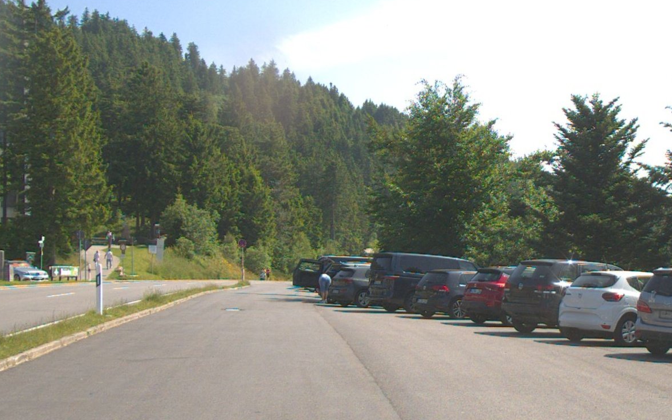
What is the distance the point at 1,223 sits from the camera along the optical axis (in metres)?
82.9

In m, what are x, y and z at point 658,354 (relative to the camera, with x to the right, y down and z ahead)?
(5.67, 2.43, 15.72)

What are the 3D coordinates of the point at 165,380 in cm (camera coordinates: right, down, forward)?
(-209, 201, 1152)

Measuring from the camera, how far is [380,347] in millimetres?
15819

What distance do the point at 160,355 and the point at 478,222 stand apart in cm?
2592

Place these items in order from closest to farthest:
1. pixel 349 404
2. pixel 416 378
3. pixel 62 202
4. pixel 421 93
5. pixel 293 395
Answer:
pixel 349 404, pixel 293 395, pixel 416 378, pixel 421 93, pixel 62 202

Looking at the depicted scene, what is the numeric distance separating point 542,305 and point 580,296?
1.71 meters

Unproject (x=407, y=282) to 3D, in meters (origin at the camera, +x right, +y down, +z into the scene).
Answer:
(2.32, 2.24, 29.60)

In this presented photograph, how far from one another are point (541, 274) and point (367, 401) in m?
11.7

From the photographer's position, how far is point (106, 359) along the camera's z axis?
1363 cm

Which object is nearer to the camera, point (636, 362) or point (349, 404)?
point (349, 404)

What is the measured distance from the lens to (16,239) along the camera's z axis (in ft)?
257

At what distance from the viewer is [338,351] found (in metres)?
15.1

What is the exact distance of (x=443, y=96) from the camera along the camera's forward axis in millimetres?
41096

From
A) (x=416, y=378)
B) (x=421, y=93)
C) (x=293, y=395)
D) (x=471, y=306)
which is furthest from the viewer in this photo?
(x=421, y=93)

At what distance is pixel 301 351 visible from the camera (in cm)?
1496

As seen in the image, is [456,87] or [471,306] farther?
[456,87]

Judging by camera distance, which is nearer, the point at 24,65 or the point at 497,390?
the point at 497,390

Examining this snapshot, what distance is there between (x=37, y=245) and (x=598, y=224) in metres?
58.9

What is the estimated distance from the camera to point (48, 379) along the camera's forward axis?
11519mm

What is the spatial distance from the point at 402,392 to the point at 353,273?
22452 mm

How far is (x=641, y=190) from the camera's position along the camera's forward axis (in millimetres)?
31559

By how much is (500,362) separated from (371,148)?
123ft
